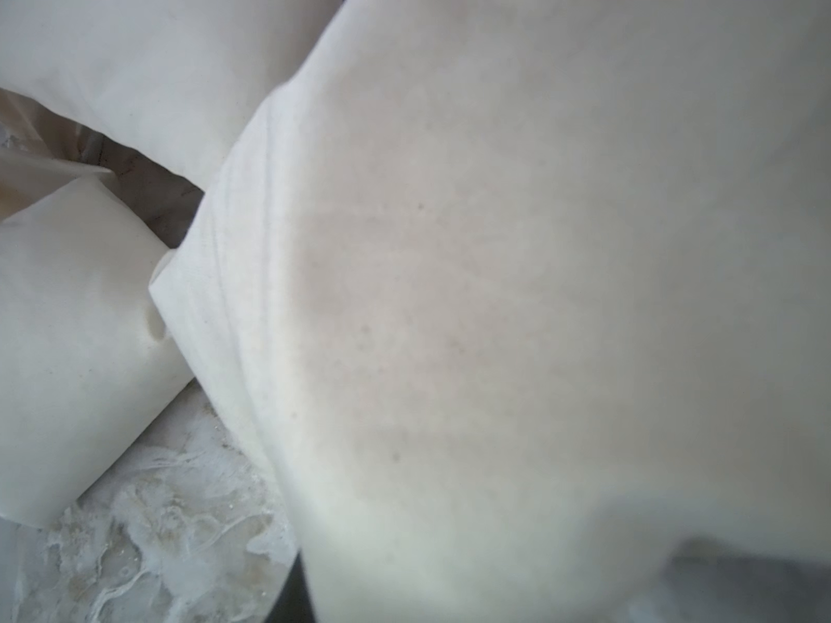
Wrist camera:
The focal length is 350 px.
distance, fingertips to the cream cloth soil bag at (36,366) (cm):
17.1
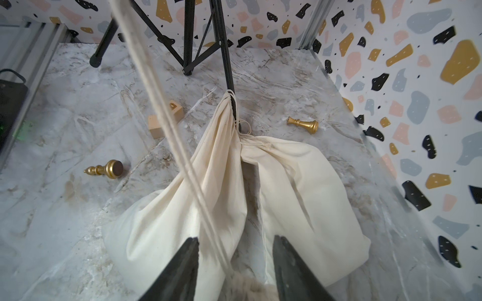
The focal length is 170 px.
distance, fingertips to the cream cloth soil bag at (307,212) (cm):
16.1
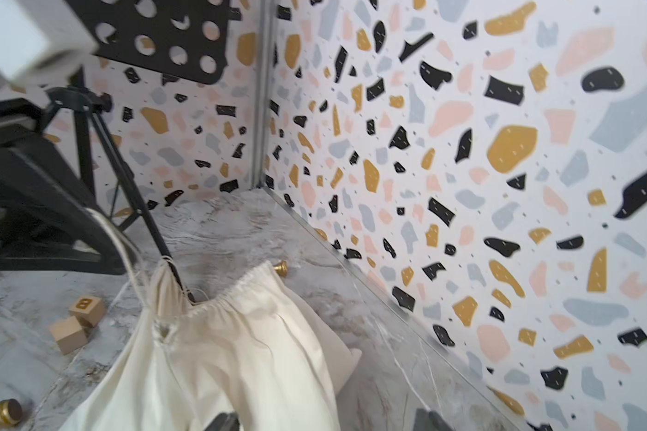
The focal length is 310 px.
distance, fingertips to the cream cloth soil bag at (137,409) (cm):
28.3
